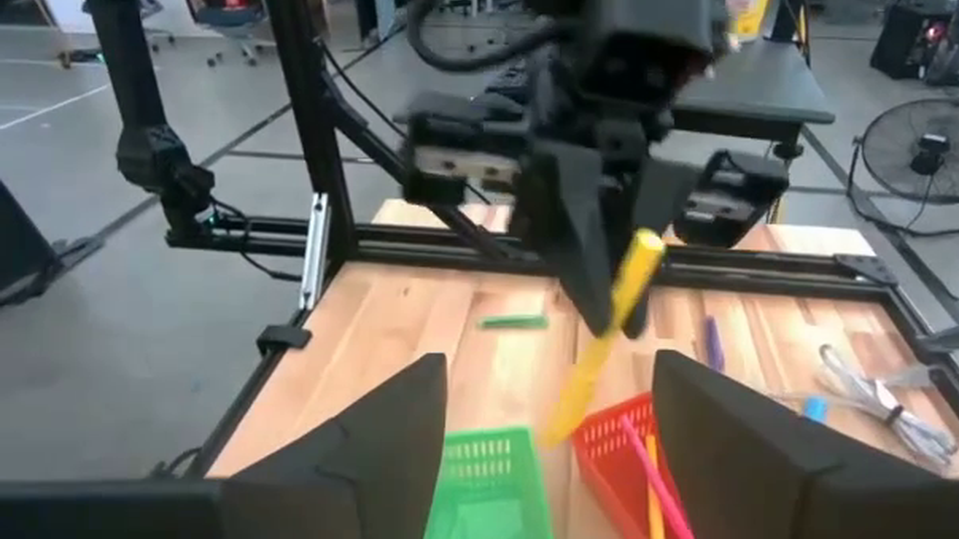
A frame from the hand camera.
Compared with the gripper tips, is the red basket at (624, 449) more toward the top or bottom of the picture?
The red basket at (624, 449) is closer to the bottom edge than the gripper tips.
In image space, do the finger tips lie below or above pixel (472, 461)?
The finger tips appear above pixel (472, 461) in the image.
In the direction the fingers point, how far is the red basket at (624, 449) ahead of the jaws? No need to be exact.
I'd say 12in.
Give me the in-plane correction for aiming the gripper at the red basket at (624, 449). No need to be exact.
Shift 4in to the right and 10in down.
